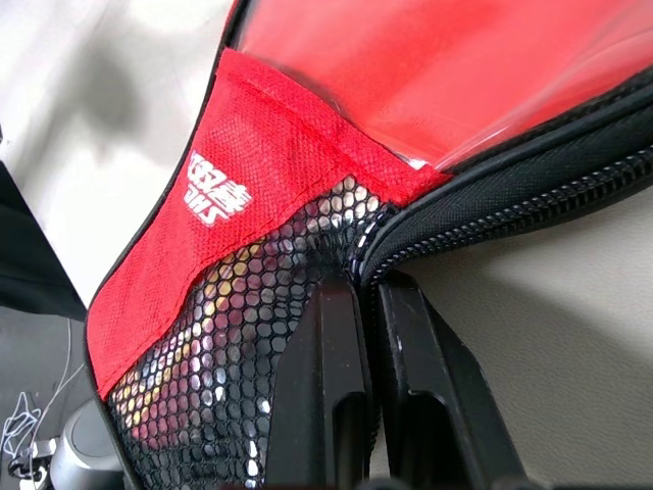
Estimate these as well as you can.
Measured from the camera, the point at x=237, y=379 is 0.10 m away.
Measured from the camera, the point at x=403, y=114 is 0.10 m away.
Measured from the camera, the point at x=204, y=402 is 0.10 m away.
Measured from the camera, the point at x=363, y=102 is 0.11 m away.
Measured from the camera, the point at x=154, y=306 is 0.12 m away.
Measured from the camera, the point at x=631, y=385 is 0.08 m away.
